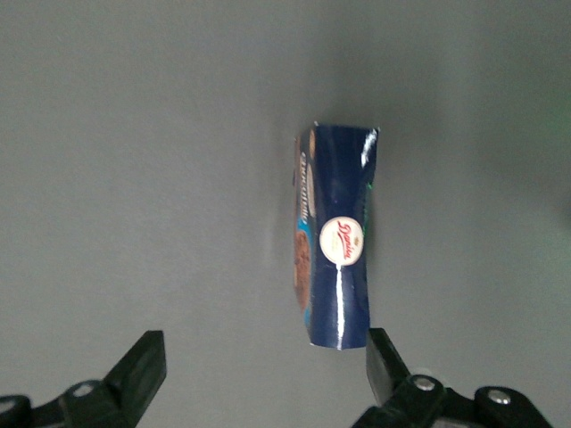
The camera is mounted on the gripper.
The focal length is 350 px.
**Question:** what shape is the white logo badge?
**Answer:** Round

**Question:** How far into the scene is the cookie box at x=335, y=241, counting from the camera, in meters? Round it.
**Answer:** It's about 0.21m away.

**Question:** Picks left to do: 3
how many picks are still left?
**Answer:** There are 3 picks left.

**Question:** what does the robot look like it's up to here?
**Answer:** Probably reaching to pick up a package

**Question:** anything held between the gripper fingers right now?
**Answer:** No, nothing held

